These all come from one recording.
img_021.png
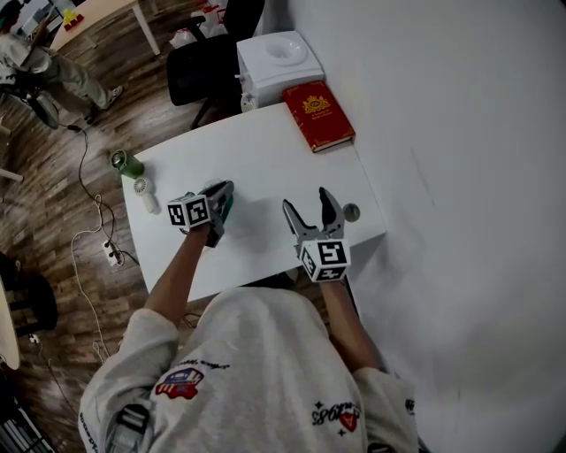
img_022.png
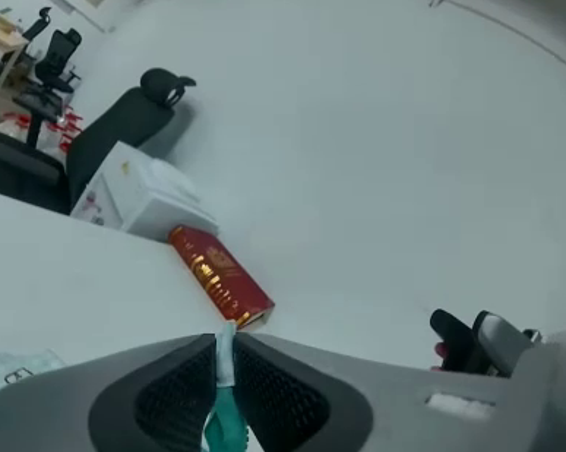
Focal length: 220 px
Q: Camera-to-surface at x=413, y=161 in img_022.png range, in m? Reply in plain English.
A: The camera sees the surface at x=413, y=161 in img_022.png at a depth of 0.566 meters.
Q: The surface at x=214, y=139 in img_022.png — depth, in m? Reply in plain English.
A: The surface at x=214, y=139 in img_022.png is at a depth of 0.785 meters.
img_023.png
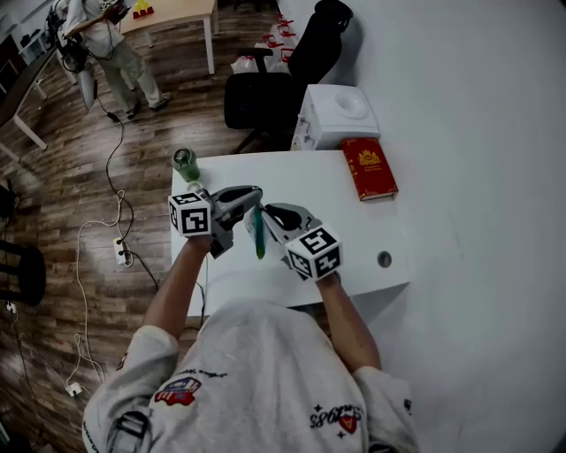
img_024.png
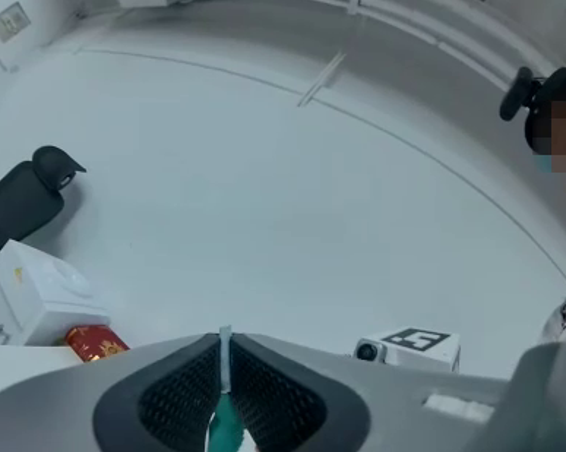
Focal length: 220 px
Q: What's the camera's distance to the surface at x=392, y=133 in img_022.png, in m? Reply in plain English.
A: The surface at x=392, y=133 in img_022.png has a depth from the camera of 0.597 meters.
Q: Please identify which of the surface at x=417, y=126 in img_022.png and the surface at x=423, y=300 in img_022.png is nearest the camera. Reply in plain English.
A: Looking at the surface at x=417, y=126 in img_022.png and the surface at x=423, y=300 in img_022.png, what sits nearer the lens is the surface at x=423, y=300 in img_022.png.
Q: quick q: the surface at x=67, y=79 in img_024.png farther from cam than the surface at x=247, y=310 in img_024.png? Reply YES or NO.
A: YES
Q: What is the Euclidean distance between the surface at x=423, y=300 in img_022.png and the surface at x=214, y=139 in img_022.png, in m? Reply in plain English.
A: The distance separating the surface at x=423, y=300 in img_022.png and the surface at x=214, y=139 in img_022.png is roughly 0.823 meters.
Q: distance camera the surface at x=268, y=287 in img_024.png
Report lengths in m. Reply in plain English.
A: The depth of the surface at x=268, y=287 in img_024.png is 0.699 meters.
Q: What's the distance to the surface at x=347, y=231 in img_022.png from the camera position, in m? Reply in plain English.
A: Measured from the camera, the surface at x=347, y=231 in img_022.png is 0.574 meters away.
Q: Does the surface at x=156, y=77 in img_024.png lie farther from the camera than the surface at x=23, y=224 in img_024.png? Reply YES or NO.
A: YES
